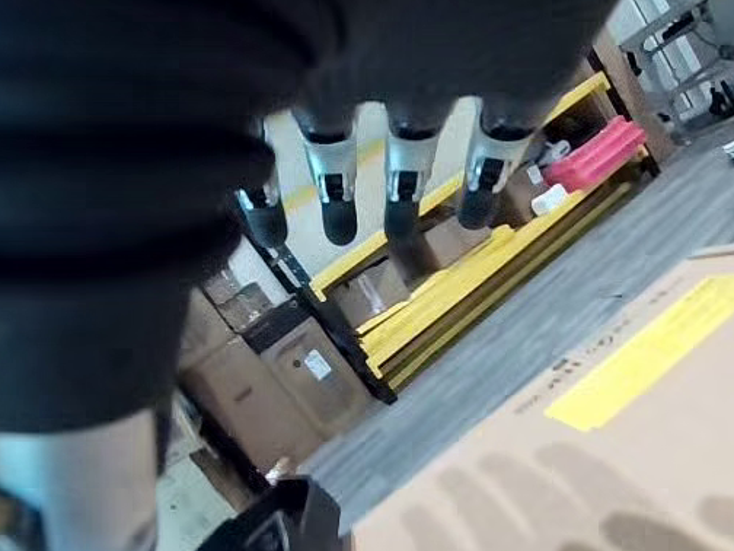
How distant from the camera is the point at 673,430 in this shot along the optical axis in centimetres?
17.6

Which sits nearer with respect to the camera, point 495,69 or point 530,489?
point 495,69

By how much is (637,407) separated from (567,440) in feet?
0.10

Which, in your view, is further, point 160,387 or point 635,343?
point 635,343

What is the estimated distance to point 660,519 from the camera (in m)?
0.15

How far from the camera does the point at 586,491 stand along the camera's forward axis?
0.17 m

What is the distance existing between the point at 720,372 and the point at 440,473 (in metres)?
0.13

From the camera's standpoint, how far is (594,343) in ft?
0.87

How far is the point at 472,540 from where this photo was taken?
17.8cm

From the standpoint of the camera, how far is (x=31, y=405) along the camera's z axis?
0.254ft

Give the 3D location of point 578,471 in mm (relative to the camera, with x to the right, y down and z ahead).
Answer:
(83, 77, 182)

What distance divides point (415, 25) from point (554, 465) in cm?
17.8

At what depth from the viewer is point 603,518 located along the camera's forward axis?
15.7cm

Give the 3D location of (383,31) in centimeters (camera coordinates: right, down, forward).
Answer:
(0.3, -4.2, 8.3)

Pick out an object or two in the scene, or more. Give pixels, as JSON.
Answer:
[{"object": "cardboard box", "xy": [628, 484]}]

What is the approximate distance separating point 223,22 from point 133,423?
0.08 metres

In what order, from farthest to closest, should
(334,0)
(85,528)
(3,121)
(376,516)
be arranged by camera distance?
(376,516) → (85,528) → (334,0) → (3,121)

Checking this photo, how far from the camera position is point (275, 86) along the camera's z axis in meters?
0.07
